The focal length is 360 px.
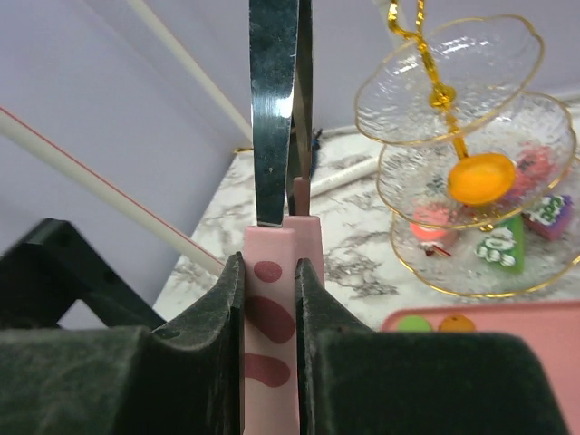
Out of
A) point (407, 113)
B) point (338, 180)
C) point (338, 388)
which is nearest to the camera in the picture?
point (338, 388)

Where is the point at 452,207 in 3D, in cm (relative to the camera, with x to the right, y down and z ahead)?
(17.4, -1.3, 38.5)

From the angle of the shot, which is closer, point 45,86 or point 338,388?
point 338,388

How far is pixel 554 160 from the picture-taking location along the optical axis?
1.132 ft

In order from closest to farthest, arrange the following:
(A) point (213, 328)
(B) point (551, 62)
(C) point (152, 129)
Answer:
1. (A) point (213, 328)
2. (B) point (551, 62)
3. (C) point (152, 129)

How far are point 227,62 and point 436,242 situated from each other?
560mm

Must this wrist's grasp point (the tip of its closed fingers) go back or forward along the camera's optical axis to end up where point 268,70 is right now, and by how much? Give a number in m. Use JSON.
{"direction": "back", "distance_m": 0.026}

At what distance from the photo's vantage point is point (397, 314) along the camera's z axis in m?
0.465

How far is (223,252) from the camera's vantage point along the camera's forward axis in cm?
76.5

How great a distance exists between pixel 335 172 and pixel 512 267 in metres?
0.372

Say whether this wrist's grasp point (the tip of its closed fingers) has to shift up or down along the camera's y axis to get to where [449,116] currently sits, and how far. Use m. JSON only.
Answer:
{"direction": "up", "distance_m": 0.113}

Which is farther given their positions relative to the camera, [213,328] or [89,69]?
[89,69]

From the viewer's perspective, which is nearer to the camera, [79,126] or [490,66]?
[490,66]

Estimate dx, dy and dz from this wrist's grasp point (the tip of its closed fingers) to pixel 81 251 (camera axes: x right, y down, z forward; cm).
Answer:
(-11.2, -0.2, 4.8)

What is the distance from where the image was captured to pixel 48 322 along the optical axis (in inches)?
7.65

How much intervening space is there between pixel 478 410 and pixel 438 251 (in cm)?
47.6

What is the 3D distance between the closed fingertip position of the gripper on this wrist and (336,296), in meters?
0.412

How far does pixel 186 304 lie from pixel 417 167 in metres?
0.534

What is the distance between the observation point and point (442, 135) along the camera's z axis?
0.303m

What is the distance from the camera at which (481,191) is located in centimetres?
35.2

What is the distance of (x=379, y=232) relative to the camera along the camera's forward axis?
56.5 centimetres

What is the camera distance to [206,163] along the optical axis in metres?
0.959

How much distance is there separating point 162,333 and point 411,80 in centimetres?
35.7

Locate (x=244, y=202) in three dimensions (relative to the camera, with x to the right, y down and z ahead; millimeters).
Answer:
(-113, -41, 826)

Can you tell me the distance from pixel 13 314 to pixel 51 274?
0.026 metres

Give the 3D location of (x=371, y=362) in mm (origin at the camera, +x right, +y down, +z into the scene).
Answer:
(7, 13, 31)

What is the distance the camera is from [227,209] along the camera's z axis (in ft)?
2.792
